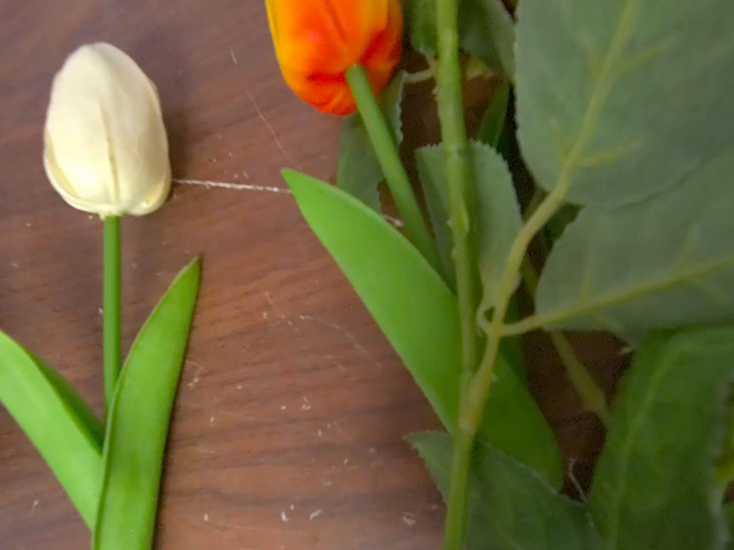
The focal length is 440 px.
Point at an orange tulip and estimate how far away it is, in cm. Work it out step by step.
Position in the image: (335, 14)
Edges: (270, 31), (402, 31)
Apparent size = 402 - 270 = 132 px
Real size ≈ 3.2 cm
Distance = focal length · real size / apparent size = 440 · 3.2 / 132 = 10.7 cm
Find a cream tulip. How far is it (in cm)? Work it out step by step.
Position in the image: (108, 169)
Edges: (45, 131), (164, 127)
Apparent size = √((164 - 45)² + (131 - 127)²) = 119 px
Real size ≈ 3.5 cm
Distance = focal length · real size / apparent size = 440 · 3.5 / 119 = 12.9 cm
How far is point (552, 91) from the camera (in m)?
0.07
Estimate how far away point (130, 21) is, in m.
0.17
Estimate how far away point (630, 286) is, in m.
0.07
